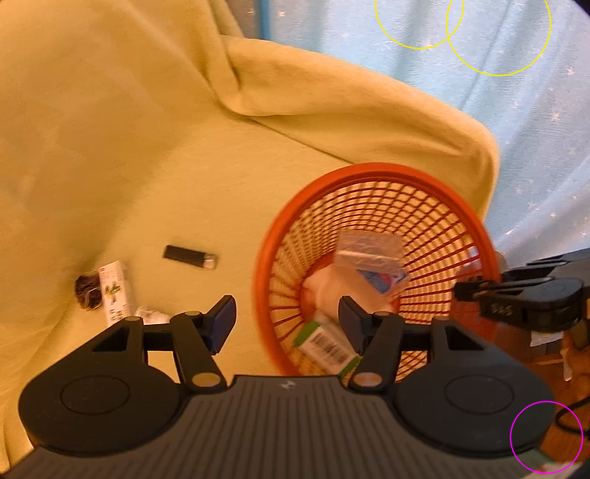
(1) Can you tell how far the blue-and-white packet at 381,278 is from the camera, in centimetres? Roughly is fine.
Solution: About 28 cm.
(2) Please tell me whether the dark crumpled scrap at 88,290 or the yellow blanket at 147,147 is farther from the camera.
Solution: The yellow blanket.
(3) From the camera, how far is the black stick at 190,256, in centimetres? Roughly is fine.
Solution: About 37 cm.
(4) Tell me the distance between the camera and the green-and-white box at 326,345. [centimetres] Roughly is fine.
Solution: About 21 cm.
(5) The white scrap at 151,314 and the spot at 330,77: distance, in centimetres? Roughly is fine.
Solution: About 43 cm.
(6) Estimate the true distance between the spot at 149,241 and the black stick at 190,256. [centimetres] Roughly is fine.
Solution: About 8 cm.
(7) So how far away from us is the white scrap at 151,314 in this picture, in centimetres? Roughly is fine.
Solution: About 32 cm.
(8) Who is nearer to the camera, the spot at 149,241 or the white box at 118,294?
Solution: The white box at 118,294.
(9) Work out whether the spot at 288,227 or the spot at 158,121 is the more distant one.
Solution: The spot at 158,121.
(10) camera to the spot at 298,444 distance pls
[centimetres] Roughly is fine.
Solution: About 4 cm.
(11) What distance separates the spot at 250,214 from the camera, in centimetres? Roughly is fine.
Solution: About 42 cm.
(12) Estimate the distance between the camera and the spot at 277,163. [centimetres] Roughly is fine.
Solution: About 47 cm.
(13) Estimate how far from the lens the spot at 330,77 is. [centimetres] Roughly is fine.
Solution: About 36 cm.
